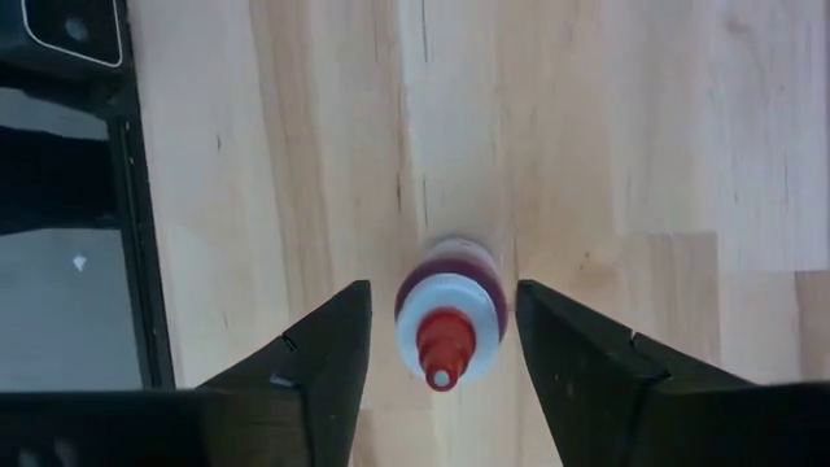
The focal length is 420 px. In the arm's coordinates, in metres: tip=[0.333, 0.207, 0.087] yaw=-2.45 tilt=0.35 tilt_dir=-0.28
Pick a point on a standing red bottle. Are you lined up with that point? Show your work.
Standing red bottle: pixel (448, 311)
Going straight down, the gripper lands at: (458, 292)
Error right in the picture ≈ -0.003 m
Error up in the picture ≈ -0.005 m
Picture right, in the arm's axes = (cos(yaw), sin(yaw)) = (cos(-2.45), sin(-2.45)) = (-0.770, -0.638)
Picture up, in the arm's axes = (-sin(yaw), cos(yaw)) = (0.638, -0.770)
Move = error right * picture right + error up * picture up = -0.003 * (-0.770, -0.638) + (-0.005) * (0.638, -0.770) = (-0.001, 0.006) m
Goal = tip + move = (0.333, 0.207) + (-0.001, 0.006) = (0.332, 0.213) m
Length of the move = sqrt((-0.001)^2 + 0.006^2) = 0.006 m
Lined up (within 0.02 m)? 0.006 < 0.02, so yes
